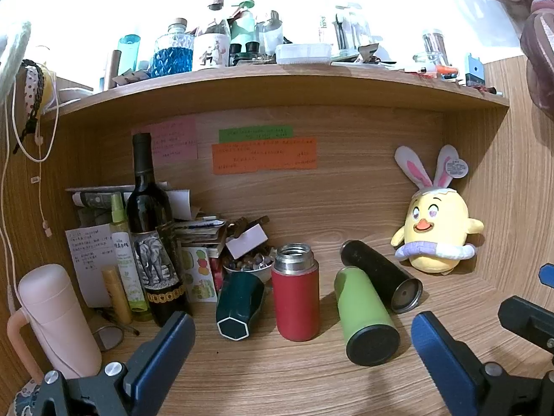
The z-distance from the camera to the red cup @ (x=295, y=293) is 32 cm.
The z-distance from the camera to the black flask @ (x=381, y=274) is 41 cm.
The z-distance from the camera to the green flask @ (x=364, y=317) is 29 cm.
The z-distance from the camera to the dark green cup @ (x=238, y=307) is 34 cm.
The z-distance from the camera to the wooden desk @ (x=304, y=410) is 23 cm.
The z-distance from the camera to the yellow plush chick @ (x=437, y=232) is 46 cm.
